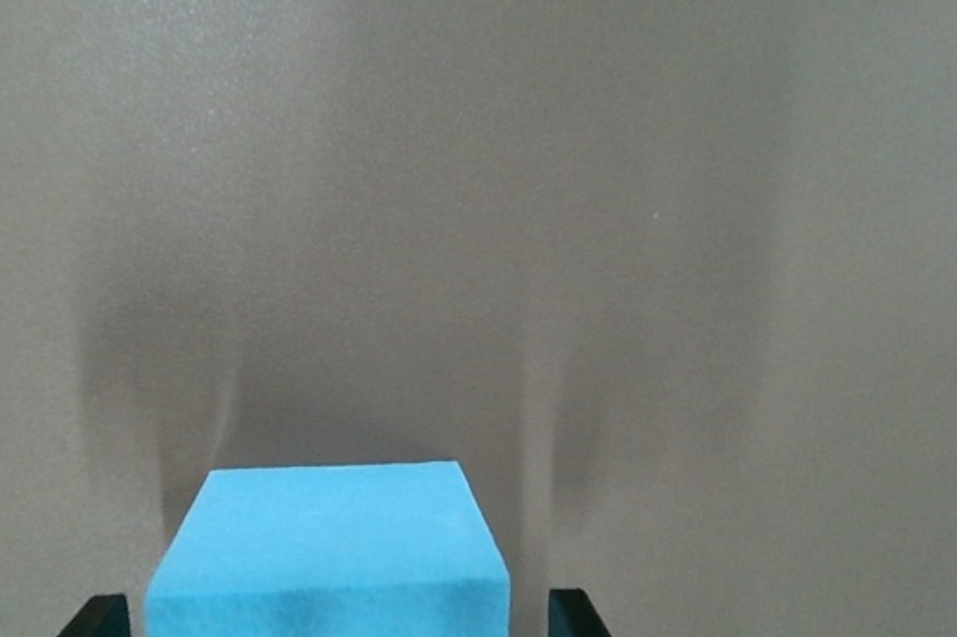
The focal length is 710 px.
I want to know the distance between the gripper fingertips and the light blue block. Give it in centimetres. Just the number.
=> 5.3
